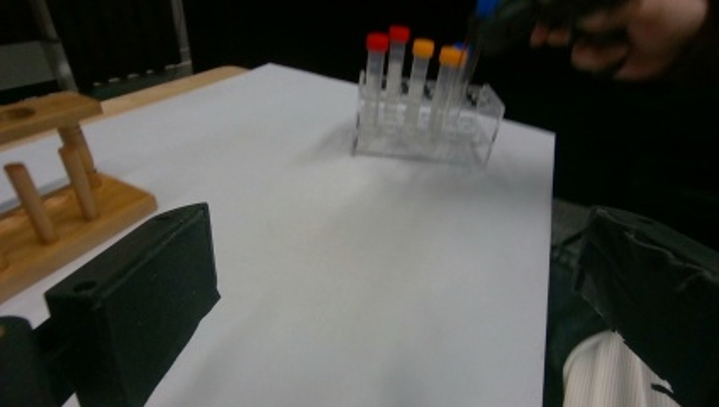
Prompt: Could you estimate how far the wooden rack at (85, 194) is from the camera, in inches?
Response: 10.1 inches

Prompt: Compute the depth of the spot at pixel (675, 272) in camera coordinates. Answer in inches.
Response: 2.5 inches

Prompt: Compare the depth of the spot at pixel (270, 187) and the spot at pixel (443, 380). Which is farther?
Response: the spot at pixel (270, 187)

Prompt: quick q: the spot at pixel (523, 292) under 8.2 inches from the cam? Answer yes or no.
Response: no

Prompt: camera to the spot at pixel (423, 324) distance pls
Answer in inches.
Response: 9.4 inches

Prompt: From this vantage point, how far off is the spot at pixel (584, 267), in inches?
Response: 3.3 inches

